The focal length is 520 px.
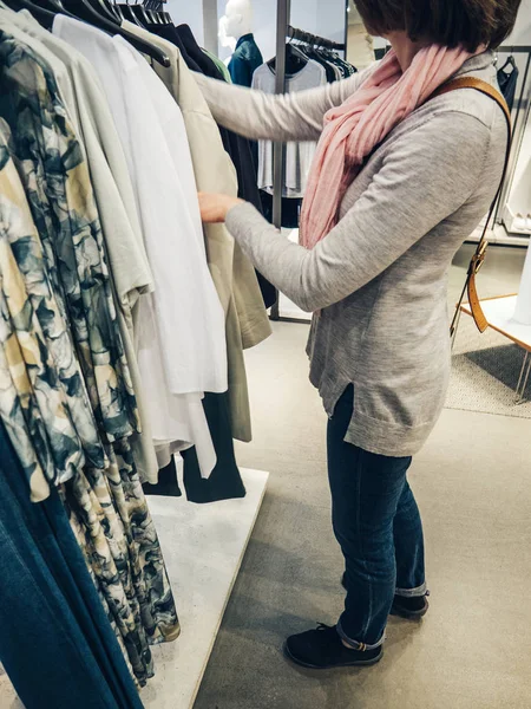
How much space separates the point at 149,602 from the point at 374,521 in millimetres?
526

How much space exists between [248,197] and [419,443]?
2.55 feet

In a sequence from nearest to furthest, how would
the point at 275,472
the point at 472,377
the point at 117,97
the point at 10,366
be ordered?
1. the point at 10,366
2. the point at 117,97
3. the point at 275,472
4. the point at 472,377

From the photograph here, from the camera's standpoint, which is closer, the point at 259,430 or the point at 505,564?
the point at 505,564

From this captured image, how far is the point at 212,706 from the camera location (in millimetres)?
1287

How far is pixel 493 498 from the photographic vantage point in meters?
1.90

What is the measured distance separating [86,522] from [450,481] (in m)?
1.52

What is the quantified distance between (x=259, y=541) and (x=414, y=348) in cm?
109

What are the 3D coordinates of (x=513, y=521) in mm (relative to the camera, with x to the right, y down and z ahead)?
(864, 581, 1799)

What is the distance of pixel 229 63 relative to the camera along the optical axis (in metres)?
3.03

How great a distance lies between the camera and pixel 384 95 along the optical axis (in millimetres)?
782

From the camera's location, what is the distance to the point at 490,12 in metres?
0.66

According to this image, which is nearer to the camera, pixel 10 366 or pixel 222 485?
pixel 10 366

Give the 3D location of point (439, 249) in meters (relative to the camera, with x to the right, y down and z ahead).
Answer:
(0.27, -0.16, 0.81)

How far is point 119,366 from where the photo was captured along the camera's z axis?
798mm

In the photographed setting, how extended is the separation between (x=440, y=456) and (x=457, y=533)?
0.40m

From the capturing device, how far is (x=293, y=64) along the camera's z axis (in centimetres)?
296

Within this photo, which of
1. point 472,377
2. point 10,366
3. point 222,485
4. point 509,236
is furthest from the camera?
point 509,236

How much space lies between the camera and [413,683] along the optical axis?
4.37 ft

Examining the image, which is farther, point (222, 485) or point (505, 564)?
point (505, 564)

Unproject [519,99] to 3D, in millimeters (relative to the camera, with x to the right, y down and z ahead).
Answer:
(2148, -2148, 4367)

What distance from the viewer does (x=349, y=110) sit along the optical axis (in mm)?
840

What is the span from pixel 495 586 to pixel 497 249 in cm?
361
